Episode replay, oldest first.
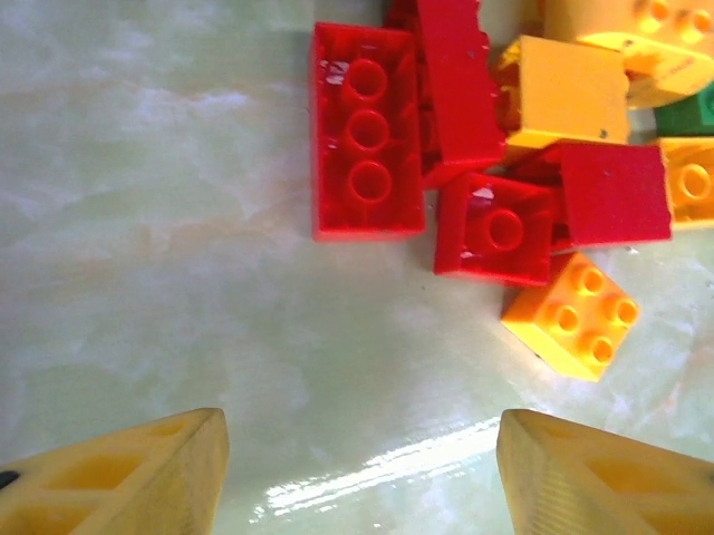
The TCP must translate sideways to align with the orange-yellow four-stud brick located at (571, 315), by 2.7 inches to the right.
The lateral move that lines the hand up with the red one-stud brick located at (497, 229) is 1.7 inches to the right.
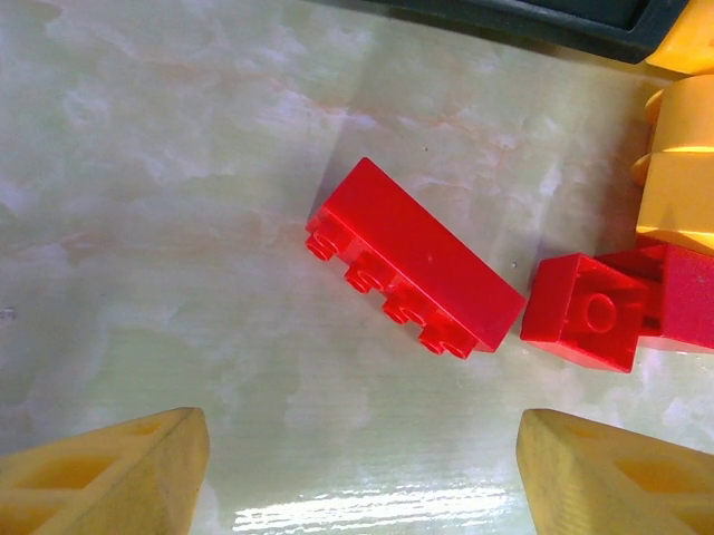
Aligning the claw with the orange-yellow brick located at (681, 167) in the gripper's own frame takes 4.5 inches to the right and 1.1 inches up.
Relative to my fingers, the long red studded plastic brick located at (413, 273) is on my right.
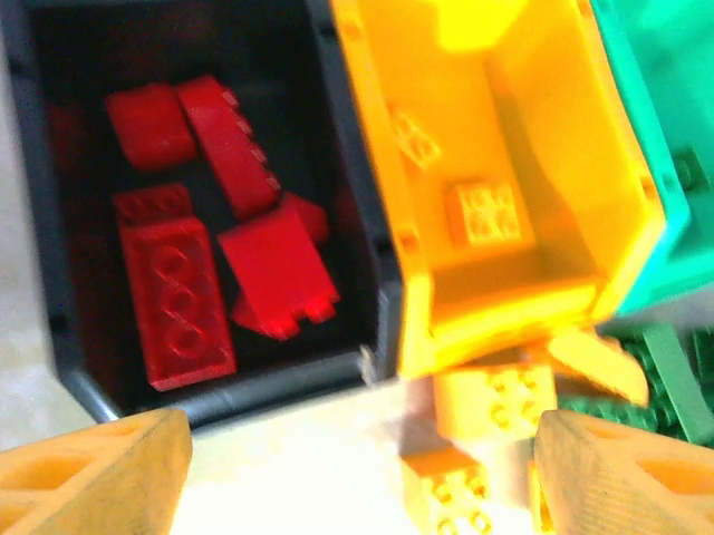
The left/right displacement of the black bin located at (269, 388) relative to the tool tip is 1.6 inches to the left.
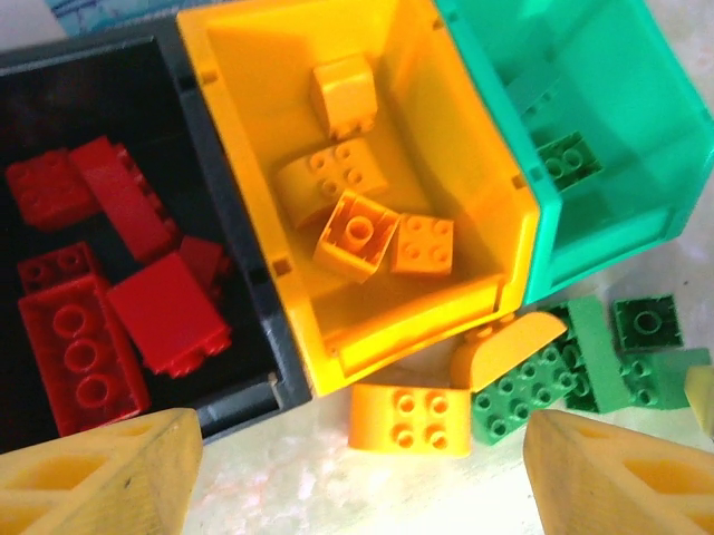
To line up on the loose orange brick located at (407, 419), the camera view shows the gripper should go down.
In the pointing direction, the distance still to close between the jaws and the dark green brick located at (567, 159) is 8.3 inches.
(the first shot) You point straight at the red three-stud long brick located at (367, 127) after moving 0.0 inches to the right and 1.7 inches up.
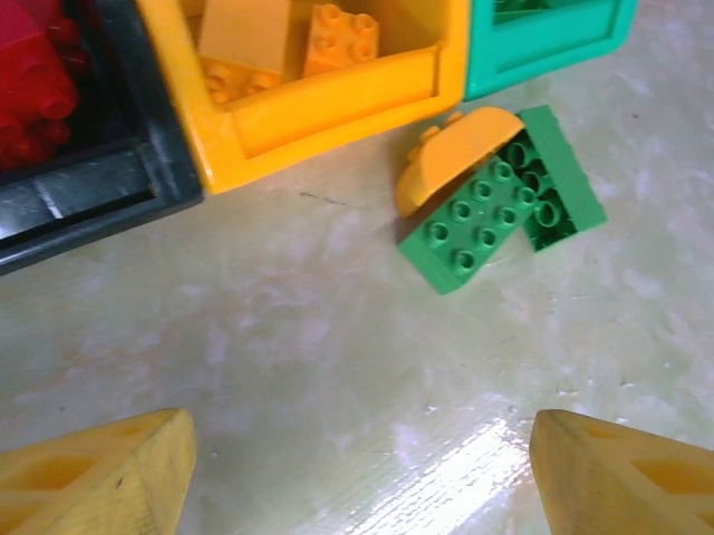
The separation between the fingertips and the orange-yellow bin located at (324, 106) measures 4.4 inches.
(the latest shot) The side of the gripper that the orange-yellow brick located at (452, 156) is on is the right.
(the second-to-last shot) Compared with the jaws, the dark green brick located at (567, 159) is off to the right.
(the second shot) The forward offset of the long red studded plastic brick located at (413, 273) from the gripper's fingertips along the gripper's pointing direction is 1.4 inches.
